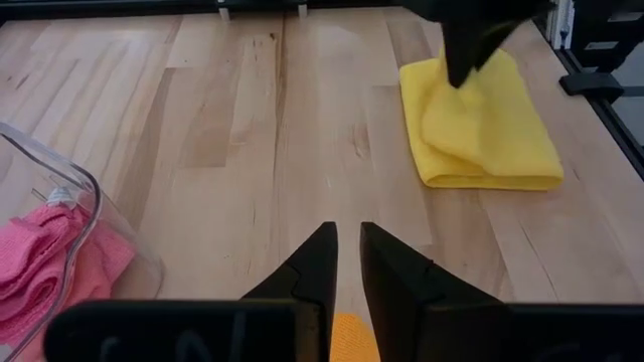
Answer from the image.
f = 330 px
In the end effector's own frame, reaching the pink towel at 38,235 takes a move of 191 millimetres to the left, 45 millimetres down and 83 millimetres forward.
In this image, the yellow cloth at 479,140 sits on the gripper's right.
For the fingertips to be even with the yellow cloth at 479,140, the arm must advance 174 millimetres.
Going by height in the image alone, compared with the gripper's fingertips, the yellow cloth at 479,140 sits higher.
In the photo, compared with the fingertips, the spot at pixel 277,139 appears higher.
